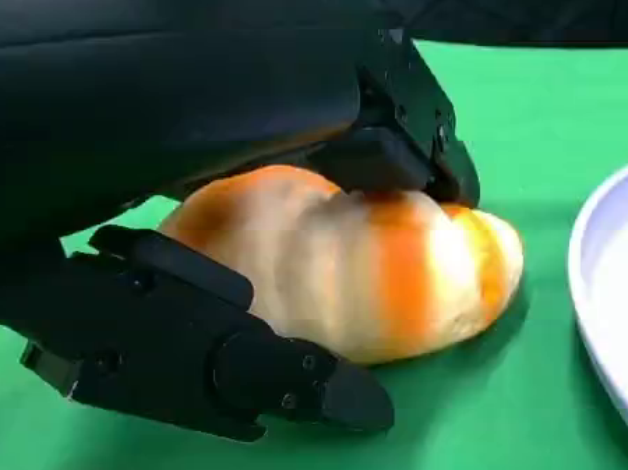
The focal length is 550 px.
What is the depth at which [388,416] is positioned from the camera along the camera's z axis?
0.130 m

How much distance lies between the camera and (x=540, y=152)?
0.832 feet

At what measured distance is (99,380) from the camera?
3.21 inches

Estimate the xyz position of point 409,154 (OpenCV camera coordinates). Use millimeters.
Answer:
(21, -18, 120)

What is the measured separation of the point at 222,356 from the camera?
0.093 meters

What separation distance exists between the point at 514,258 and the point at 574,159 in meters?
0.122

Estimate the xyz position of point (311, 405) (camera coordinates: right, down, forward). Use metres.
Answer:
(0.000, 0.033, 0.104)

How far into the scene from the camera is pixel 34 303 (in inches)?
3.01

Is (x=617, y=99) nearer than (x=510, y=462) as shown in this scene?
No

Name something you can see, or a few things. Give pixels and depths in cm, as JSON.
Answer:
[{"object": "bread", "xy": [377, 268], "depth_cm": 12.8}]

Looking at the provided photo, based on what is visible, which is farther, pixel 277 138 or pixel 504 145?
pixel 504 145

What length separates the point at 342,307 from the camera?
0.130m

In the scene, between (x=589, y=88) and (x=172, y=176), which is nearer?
(x=172, y=176)

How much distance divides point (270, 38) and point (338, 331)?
74 millimetres

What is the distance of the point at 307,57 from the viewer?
0.083m

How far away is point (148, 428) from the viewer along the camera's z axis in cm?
14.9

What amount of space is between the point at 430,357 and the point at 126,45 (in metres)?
0.118

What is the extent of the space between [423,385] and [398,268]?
0.039m
